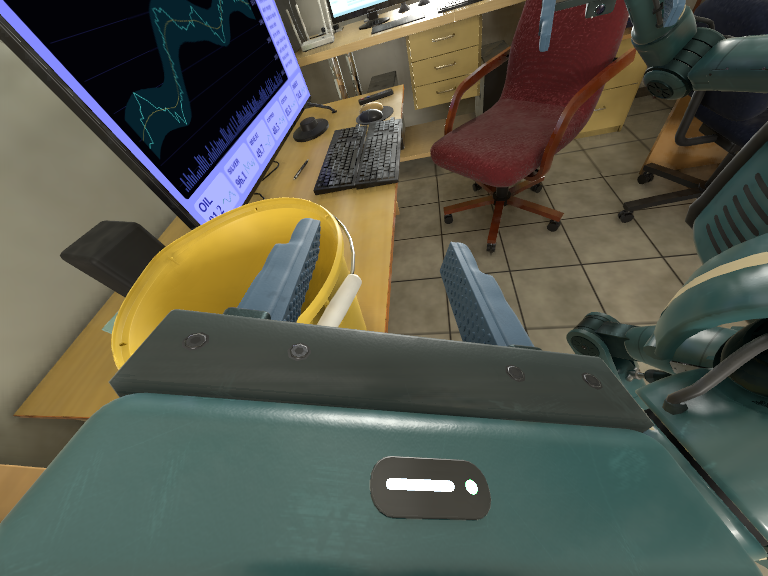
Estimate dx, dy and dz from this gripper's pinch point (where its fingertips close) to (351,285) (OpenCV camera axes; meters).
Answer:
(-0.034, 0.020, 0.139)

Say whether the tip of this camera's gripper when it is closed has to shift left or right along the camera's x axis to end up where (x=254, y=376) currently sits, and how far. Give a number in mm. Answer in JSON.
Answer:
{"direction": "left", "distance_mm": 25}

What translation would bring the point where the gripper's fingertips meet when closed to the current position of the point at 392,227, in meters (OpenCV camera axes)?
(0.022, -0.135, 0.564)

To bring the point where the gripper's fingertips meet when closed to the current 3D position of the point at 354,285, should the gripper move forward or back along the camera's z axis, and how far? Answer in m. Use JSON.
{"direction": "forward", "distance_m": 0.141}

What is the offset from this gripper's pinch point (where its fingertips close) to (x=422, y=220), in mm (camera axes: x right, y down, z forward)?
(260, -434, 1706)

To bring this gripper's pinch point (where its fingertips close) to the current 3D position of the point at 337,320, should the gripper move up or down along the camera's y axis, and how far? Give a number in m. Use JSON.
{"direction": "down", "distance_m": 0.055}

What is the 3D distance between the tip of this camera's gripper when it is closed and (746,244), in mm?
221

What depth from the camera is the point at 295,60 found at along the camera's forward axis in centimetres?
122.9

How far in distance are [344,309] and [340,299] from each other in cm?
1.1

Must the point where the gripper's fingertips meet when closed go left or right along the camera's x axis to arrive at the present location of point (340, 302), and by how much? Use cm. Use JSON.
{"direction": "left", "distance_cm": 4.4}

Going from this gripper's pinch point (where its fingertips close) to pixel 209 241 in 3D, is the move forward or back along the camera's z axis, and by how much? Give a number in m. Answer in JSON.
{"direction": "forward", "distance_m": 0.265}

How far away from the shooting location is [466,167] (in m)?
1.23

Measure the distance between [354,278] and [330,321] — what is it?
0.179 ft

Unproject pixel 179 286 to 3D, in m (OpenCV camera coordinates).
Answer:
(-0.295, -0.002, 0.396)

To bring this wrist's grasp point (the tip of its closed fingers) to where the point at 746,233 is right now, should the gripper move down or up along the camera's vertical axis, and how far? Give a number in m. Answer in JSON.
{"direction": "up", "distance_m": 0.026}

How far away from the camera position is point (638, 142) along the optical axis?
1833 millimetres

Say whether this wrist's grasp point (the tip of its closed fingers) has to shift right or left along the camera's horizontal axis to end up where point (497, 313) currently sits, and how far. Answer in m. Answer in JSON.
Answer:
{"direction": "right", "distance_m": 0.043}

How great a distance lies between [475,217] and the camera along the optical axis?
175.6 cm

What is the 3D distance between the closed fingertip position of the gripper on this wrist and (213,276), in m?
0.39
